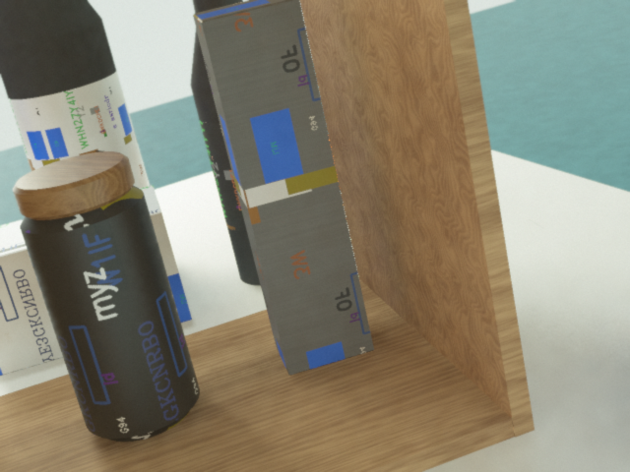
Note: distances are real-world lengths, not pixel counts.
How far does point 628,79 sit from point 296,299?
3.407 meters

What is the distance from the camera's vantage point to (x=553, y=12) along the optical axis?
203.65 inches

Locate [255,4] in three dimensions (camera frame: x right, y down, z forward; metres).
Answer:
(-0.028, -0.110, 0.475)

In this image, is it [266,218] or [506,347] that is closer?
[506,347]

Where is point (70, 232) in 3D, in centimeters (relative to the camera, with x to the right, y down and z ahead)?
(-11.0, -0.2, 44.9)

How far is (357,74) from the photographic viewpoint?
0.505m

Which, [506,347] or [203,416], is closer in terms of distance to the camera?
[506,347]

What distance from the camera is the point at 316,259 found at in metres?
0.507

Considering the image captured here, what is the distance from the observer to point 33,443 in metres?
0.513

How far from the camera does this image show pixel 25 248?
606 mm

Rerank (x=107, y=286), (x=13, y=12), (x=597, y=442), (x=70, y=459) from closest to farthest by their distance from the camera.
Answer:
(x=597, y=442)
(x=107, y=286)
(x=70, y=459)
(x=13, y=12)

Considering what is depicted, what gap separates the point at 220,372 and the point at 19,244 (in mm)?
164

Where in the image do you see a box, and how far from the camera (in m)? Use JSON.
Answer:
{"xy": [285, 179], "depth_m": 0.491}

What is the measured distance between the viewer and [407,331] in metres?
0.543

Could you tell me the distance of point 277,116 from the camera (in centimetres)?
48.0

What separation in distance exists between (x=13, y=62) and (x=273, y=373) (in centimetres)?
28.2

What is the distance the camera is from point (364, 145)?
530 millimetres

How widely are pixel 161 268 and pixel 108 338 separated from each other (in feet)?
0.140
